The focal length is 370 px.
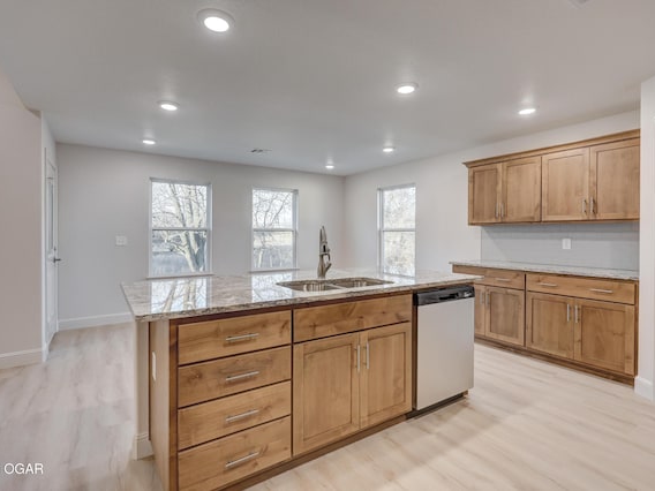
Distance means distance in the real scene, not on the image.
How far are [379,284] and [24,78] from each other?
3027mm

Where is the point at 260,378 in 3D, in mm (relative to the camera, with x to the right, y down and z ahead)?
(-331, 654, 1794)

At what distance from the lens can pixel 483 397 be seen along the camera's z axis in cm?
281

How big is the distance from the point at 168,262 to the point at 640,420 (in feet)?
17.7

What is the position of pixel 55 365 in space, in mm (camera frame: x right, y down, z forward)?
(-2579, 1145, 3469)

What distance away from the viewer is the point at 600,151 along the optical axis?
10.9 feet

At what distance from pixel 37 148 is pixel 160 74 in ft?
5.90

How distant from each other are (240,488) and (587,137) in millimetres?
4240

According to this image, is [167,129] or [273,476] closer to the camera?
[273,476]

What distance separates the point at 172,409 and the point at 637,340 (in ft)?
11.3

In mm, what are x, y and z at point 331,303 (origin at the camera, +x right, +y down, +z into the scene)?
(23, 325, 2039)

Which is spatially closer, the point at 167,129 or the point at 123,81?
the point at 123,81

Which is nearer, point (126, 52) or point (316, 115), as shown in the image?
point (126, 52)

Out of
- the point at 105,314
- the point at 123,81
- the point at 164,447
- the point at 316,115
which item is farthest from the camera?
the point at 105,314

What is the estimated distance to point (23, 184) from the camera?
3422 millimetres

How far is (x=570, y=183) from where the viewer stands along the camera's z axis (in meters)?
3.55

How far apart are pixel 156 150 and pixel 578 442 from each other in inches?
209

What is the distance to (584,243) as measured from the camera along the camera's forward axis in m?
3.76

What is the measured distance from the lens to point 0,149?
3.33 metres

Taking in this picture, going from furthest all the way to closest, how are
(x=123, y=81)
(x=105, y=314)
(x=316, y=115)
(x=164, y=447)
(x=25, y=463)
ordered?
(x=105, y=314) → (x=316, y=115) → (x=123, y=81) → (x=25, y=463) → (x=164, y=447)

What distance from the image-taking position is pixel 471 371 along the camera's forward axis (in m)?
2.77

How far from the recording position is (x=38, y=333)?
11.6 ft

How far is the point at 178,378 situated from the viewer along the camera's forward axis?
61.8 inches
